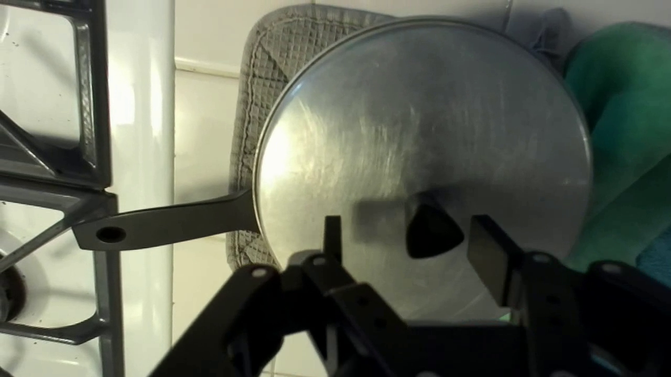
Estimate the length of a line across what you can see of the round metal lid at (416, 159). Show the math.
Real size ≈ 15.6 cm
Edges: (280, 99), (578, 232)
Size in the image = √((578 − 280)² + (232 − 99)²) = 326 px
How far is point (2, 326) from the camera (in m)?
0.287
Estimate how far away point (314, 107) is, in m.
0.169
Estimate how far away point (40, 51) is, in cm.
27.2
